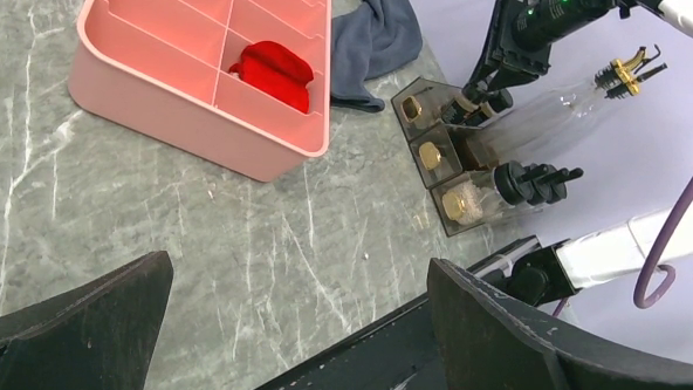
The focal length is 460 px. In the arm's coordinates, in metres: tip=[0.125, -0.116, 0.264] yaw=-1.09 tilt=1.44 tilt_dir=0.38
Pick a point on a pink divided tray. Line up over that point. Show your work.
Pink divided tray: pixel (163, 26)
Going straight down, the gripper lands at: (81, 374)
Gap right in the image ≈ -0.015 m (measured in the arm's xy plane; from this camera angle, the point appears right of the landing spot)
Gap up in the image ≈ 0.325 m
Image right, in the arm's axes = (cos(yaw), sin(yaw)) = (cos(-1.09), sin(-1.09)) = (0.462, -0.887)
Image up, in the arm's axes = (-sin(yaw), cos(yaw)) = (0.887, 0.462)
Move = gap right * image right + gap up * image up = -0.015 * (0.462, -0.887) + 0.325 * (0.887, 0.462) = (0.281, 0.163) m
Goal = tip + move = (0.125, -0.116) + (0.281, 0.163) = (0.406, 0.047) m
Distance to move = sqrt(0.281^2 + 0.163^2) = 0.325 m
Lined up to begin with (within 0.02 m)? 0.325 >= 0.02, so no
